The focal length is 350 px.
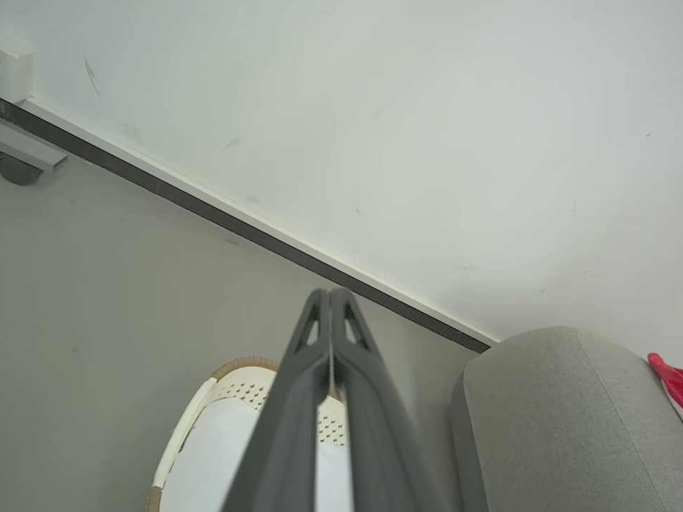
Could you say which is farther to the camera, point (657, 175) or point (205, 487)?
point (657, 175)

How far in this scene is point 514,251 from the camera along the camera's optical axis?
77.9cm

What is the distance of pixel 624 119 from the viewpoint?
1.980 feet

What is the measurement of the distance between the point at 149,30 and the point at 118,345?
1.651 feet

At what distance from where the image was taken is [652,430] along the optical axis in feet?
1.49

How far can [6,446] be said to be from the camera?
349 millimetres

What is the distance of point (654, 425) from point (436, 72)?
60.0cm

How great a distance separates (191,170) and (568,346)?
756mm

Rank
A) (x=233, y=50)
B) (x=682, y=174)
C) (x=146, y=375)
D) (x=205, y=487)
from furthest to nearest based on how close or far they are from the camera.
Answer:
(x=682, y=174) → (x=233, y=50) → (x=146, y=375) → (x=205, y=487)

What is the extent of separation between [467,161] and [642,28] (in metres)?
0.30

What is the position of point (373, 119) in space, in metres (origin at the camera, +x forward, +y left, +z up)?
(0.624, -0.056, 0.239)

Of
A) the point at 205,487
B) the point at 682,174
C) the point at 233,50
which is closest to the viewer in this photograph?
the point at 205,487

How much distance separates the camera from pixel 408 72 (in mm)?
578

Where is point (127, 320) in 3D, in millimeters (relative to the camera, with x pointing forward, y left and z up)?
(521, 334, -100)

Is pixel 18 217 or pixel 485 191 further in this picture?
pixel 485 191

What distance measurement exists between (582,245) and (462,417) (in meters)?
0.45

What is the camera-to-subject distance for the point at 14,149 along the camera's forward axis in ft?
1.72

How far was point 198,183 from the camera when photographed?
71.3 cm

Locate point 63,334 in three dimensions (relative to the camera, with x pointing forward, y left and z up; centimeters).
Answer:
(45.7, 39.0, -11.0)

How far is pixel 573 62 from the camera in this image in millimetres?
558

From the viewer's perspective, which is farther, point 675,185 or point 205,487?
point 675,185

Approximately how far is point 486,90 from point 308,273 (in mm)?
505

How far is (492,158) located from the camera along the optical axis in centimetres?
65.8
